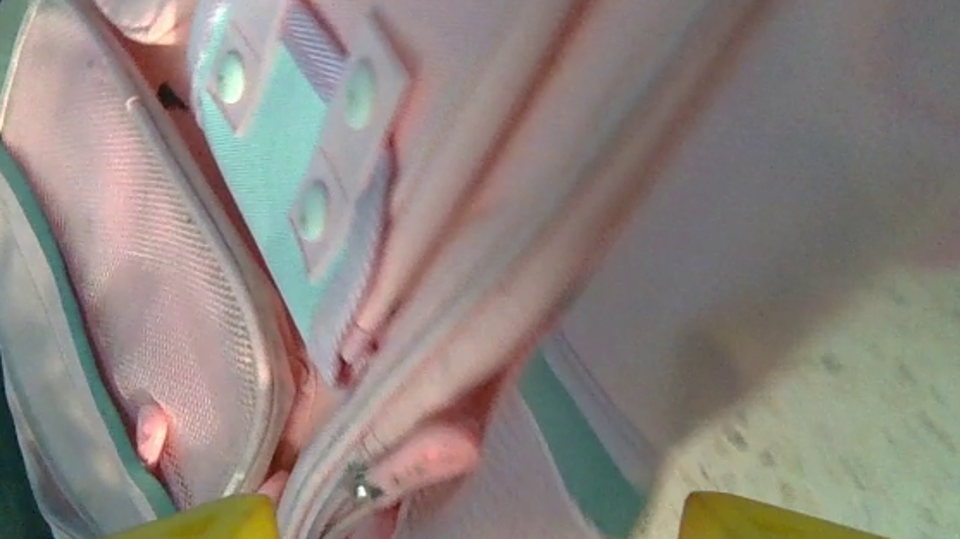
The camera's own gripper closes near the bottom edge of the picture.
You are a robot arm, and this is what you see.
How far is the bag near column 781, row 23 from where the fingertips are?
Answer:
0.118 m
